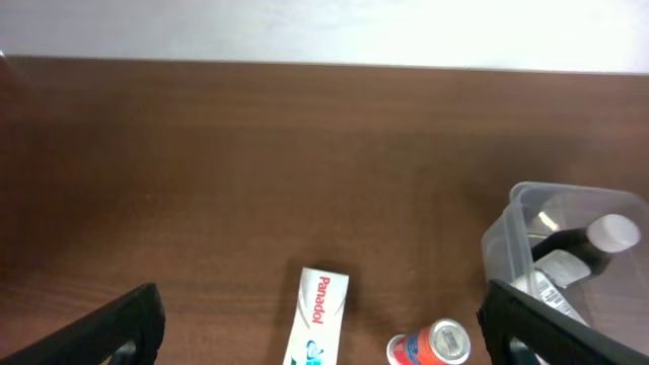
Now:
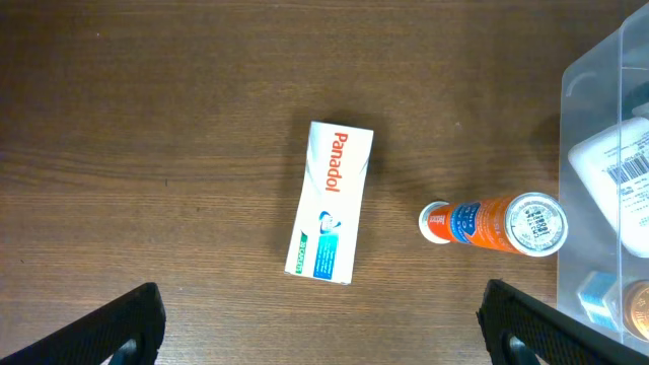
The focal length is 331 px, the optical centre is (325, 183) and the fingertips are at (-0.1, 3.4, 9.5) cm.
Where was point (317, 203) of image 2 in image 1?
[305, 333]
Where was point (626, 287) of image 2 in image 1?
out of view
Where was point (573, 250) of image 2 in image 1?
out of view
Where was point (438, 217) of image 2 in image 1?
[398, 345]
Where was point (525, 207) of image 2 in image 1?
[442, 329]
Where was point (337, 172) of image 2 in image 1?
[321, 308]
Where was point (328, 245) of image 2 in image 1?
out of view
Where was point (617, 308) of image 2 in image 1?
out of view
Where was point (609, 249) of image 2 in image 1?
out of view
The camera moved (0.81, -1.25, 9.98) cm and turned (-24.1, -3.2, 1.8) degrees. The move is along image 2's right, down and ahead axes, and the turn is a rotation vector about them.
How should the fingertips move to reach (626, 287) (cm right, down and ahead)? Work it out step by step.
Same point in image 1: out of view, so can't triangulate
Depth ≈ 22.4 cm
Right of the camera ≈ 20.6 cm
Down from the camera ≈ 7.2 cm
From the fingertips = (right, down, depth) - fingertips = (20.6, 7.2, 22.4) - (-0.1, 3.4, 9.5) = (20.7, 3.8, 12.9) cm
Would the fingertips close on that exact spot? no
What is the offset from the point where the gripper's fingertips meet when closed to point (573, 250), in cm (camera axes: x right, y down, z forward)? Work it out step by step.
Same point in image 1: out of view, so can't triangulate
Depth ≈ 24.4 cm
Right of the camera ≈ 18.5 cm
Down from the camera ≈ 5.1 cm
From the fingertips = (right, down, depth) - fingertips = (18.5, 5.1, 24.4) - (-0.1, 3.4, 9.5) = (18.6, 1.7, 14.9) cm
Would the fingertips close on that exact spot? no
